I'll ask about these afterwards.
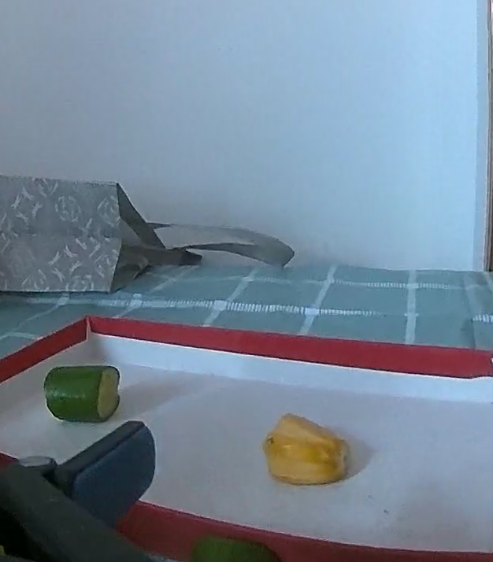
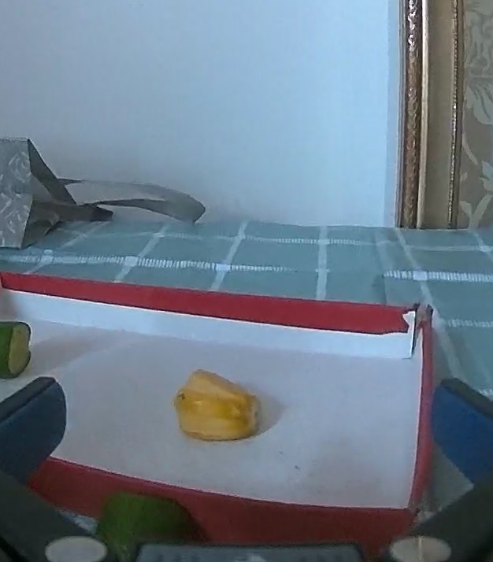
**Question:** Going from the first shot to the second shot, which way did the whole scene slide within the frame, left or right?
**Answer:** Left.

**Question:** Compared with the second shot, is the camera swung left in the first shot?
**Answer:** Yes.

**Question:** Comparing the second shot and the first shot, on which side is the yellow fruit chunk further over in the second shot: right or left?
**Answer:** Left.

